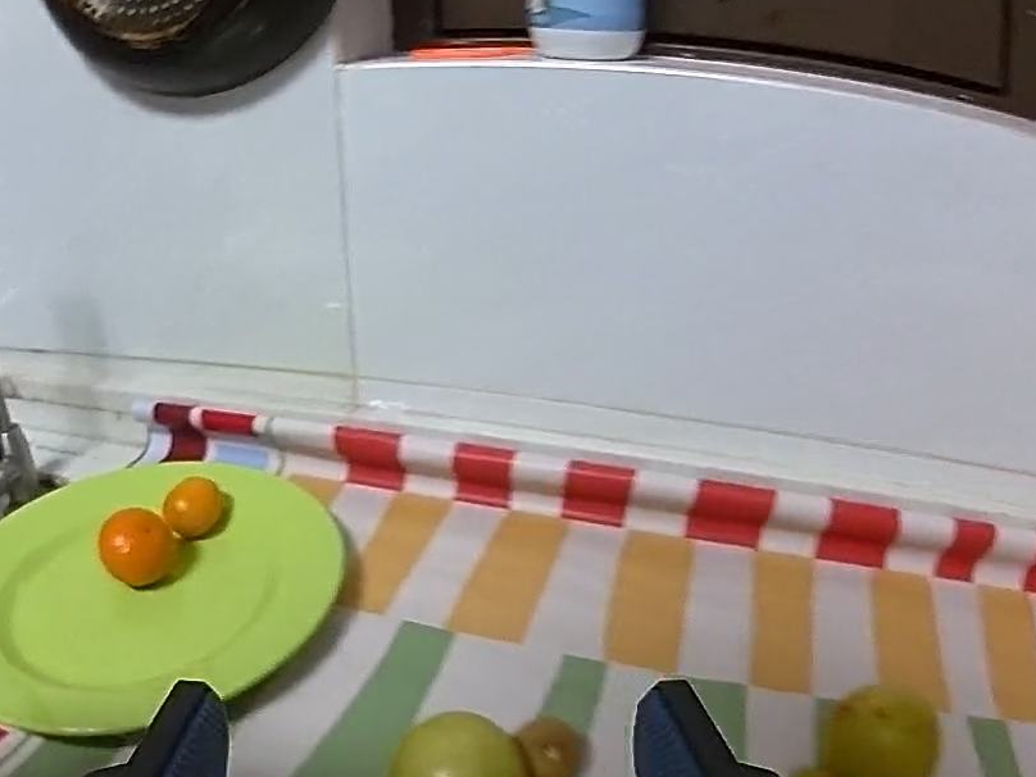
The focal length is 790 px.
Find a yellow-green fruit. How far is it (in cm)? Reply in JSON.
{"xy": [878, 740], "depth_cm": 24.1}
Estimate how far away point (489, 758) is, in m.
0.251
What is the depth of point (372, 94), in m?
0.384
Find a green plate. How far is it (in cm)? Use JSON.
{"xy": [37, 636], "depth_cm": 35.6}
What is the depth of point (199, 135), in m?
0.427
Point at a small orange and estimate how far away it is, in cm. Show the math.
Pixel: (137, 549)
Endpoints: (112, 514), (162, 580)
Apparent span = sqrt((162 - 112)^2 + (580 - 514)^2) = 83 px
Real span: about 4.2 cm
Distance from the camera = focal length * real span / apparent span = 790 * 4.2 / 83 = 40.0 cm
